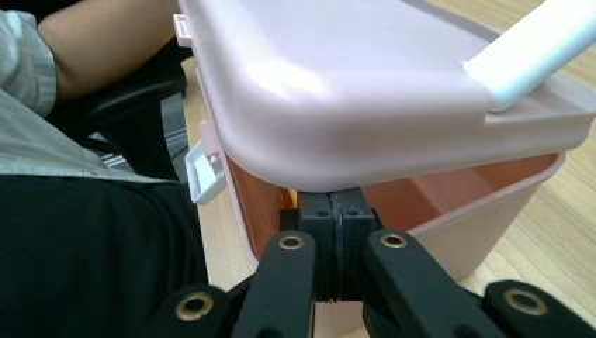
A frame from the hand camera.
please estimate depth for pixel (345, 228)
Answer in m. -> About 0.08 m.
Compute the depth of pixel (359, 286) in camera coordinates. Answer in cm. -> Depth: 8 cm.
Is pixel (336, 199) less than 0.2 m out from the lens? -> yes
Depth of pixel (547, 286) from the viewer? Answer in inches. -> Close to 8 in.
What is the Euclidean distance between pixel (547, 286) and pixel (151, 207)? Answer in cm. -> That's roughly 35 cm.
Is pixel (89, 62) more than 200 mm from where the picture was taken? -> yes
